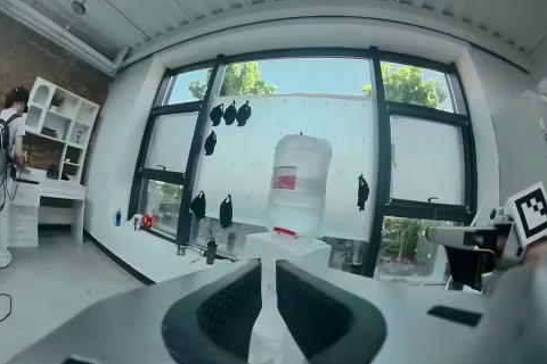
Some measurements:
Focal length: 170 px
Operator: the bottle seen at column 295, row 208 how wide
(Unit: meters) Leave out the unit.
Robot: 0.234
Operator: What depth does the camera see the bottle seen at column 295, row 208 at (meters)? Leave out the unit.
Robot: 0.678
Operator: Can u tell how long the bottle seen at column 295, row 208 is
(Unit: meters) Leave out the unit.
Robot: 0.416
